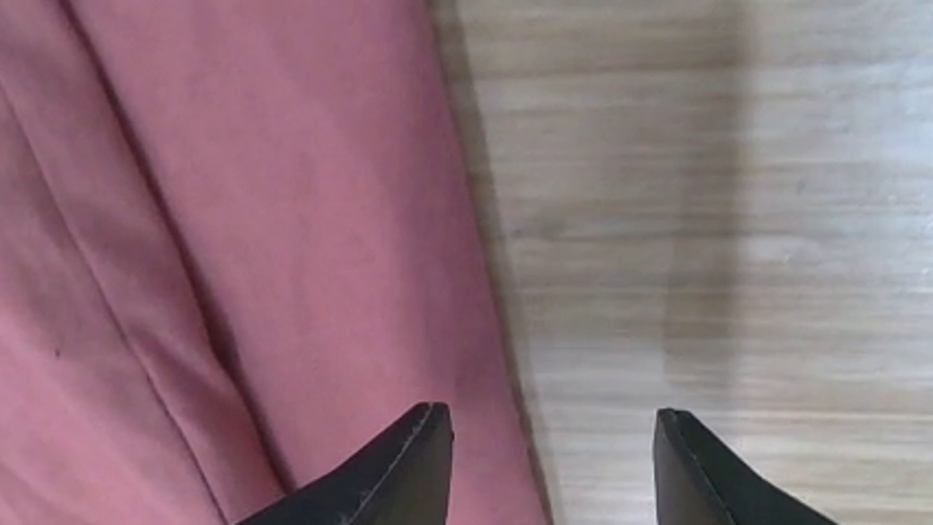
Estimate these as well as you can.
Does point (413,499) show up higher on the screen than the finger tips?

No.

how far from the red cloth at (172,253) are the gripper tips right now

The fingertips are 8 cm from the red cloth at (172,253).

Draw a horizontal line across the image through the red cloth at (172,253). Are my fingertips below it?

Yes.

